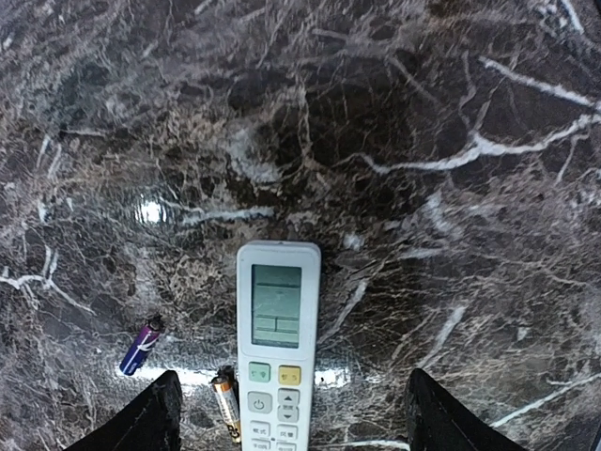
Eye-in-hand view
[request] From the camera's view, which of right or left makes the statement 'the purple battery at (x=142, y=345) lies to the ___ of the remote control' true?
[reply] left
[request] If image x increased to the left instead, would the x of the purple battery at (x=142, y=345) minus the x of the remote control be negative or positive?
[reply] positive
